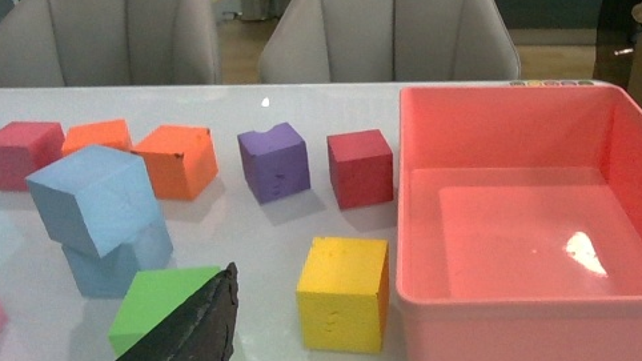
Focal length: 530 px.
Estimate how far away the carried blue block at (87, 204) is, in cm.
39.5
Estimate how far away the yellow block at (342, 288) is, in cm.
40.0
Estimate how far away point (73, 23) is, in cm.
104.3
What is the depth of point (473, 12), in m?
0.99
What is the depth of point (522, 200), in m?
0.57
